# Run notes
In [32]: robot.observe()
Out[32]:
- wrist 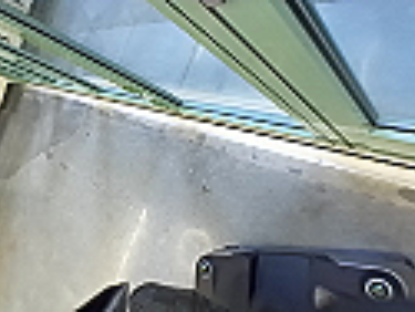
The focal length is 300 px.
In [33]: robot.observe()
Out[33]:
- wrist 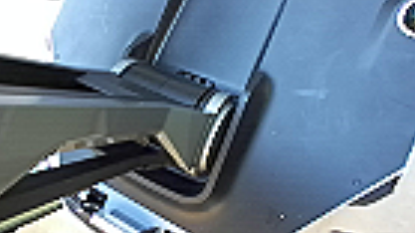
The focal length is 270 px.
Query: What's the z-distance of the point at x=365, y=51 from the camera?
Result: 0.36 m.
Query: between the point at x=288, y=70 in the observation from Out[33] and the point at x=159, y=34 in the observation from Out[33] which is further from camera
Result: The point at x=159, y=34 in the observation from Out[33].
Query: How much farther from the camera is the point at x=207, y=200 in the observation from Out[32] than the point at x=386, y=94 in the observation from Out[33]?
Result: 1.09 m.
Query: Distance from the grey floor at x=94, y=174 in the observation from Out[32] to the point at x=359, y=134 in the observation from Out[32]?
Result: 1.69 m.
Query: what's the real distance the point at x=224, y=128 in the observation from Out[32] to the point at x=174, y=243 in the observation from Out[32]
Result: 0.63 m.
